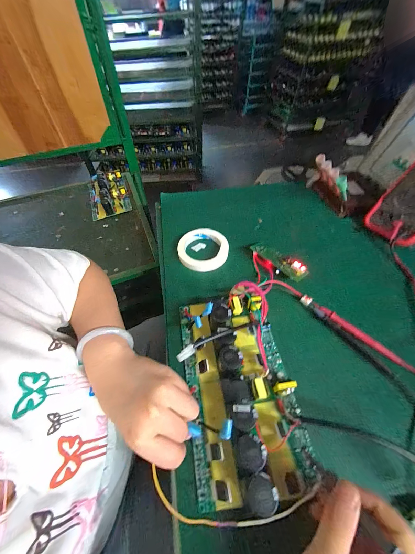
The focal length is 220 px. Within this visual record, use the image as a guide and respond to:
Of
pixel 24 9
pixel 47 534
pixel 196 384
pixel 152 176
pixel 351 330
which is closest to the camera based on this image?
pixel 47 534

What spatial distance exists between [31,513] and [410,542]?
299 millimetres

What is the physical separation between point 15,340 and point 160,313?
461 mm

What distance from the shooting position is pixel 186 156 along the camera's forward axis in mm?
1654

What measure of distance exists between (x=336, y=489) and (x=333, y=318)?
213 millimetres

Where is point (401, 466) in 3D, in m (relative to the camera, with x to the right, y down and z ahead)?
(0.210, 0.206, 0.273)

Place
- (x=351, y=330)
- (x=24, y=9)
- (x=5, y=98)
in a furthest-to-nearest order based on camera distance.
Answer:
(x=5, y=98) > (x=24, y=9) > (x=351, y=330)

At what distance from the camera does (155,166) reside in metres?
1.70

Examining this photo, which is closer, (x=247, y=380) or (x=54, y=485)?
(x=54, y=485)

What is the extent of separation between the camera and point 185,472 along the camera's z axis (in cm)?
27.1

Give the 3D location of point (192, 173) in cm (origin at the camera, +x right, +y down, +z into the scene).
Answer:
(-14.4, -87.9, 176.0)

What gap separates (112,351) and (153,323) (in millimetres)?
398

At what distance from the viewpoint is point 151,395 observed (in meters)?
0.21

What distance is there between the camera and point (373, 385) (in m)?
0.33

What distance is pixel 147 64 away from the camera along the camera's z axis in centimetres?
141.3

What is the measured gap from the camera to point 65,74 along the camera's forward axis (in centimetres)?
53.7

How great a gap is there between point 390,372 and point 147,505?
442 millimetres

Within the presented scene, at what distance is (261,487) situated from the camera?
22.2 centimetres

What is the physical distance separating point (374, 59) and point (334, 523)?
9.456 feet

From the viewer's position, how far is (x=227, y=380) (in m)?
0.30

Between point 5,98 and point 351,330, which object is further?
point 5,98

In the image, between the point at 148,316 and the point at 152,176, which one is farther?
the point at 152,176

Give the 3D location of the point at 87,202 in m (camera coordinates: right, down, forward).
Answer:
(-0.440, -0.274, 0.731)
